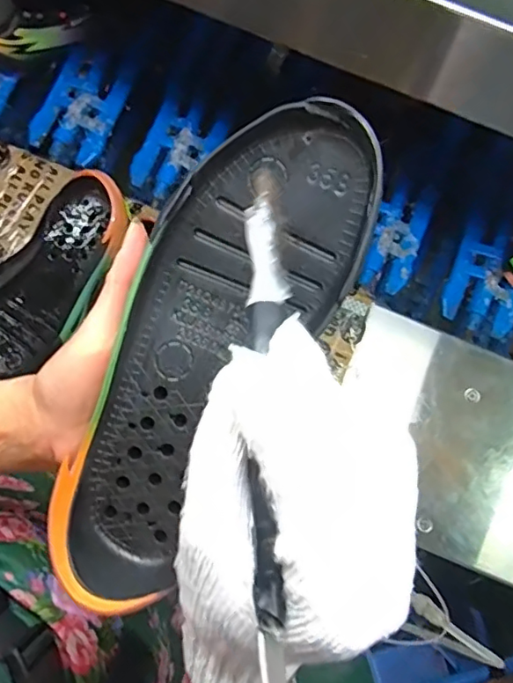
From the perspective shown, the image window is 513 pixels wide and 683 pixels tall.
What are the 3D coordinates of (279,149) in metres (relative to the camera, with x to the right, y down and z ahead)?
(0.011, -0.089, 0.260)

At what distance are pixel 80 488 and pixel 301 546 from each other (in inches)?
5.54

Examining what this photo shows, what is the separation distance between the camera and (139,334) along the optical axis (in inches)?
10.99

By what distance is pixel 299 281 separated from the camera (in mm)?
271

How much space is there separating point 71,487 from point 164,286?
0.109 m

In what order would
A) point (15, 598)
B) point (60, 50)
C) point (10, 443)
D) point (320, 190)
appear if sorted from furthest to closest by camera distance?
point (60, 50) > point (15, 598) > point (10, 443) > point (320, 190)

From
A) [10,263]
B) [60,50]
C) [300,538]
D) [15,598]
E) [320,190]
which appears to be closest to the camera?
[300,538]

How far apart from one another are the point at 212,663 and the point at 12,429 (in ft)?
0.522

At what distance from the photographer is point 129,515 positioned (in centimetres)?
28.4

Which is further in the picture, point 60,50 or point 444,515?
point 60,50

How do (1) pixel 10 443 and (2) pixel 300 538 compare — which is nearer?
(2) pixel 300 538

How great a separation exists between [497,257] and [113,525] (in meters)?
0.592

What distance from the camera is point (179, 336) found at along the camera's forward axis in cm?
28.1

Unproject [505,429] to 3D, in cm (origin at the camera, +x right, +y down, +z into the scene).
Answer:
(28.0, 9.9, 62.6)

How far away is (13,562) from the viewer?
35.8cm

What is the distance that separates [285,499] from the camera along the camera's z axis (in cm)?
19.1

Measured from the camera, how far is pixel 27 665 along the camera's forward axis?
30.5 cm

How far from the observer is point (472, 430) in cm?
63.3

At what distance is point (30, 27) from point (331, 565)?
2.325 ft

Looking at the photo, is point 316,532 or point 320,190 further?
point 320,190

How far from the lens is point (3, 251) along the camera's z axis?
649mm

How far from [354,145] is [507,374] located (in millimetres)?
461

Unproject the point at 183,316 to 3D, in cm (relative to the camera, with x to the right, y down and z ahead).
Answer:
(-3.7, -1.3, 28.2)
